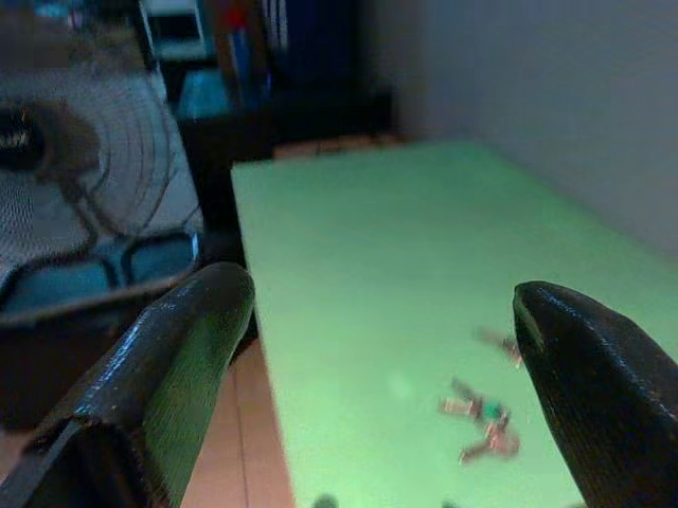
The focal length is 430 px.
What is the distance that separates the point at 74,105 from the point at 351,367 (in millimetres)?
665

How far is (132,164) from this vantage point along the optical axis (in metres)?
0.780

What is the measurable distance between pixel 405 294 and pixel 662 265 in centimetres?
30.2

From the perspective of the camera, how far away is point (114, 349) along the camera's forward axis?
0.068 metres

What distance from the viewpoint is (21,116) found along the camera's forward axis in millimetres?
670

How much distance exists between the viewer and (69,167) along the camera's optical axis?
29.65 inches

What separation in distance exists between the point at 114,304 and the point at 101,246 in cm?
17.6

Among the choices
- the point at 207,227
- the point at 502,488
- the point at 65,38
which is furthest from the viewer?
the point at 207,227

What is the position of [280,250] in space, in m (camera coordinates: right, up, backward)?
(-0.078, 0.008, -0.528)

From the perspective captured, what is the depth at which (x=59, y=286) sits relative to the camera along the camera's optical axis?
2.791 ft

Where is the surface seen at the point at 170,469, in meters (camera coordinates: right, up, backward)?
(-0.027, -0.033, -0.068)

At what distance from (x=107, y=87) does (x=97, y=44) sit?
64mm

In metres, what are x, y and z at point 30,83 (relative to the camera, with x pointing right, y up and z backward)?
(-0.502, 0.279, -0.688)

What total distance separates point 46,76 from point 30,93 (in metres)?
0.037

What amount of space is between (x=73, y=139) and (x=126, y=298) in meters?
0.296

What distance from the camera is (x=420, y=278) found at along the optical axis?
48.1cm

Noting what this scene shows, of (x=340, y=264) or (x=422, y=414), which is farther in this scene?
(x=340, y=264)

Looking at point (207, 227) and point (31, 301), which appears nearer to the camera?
point (31, 301)

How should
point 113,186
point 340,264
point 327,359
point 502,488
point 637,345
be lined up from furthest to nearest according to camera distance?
point 113,186 > point 340,264 > point 327,359 > point 502,488 > point 637,345

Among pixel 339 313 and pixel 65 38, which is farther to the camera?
pixel 65 38

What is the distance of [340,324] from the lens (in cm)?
42.5

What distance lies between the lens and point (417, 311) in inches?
17.20

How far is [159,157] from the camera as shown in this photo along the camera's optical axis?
759 millimetres
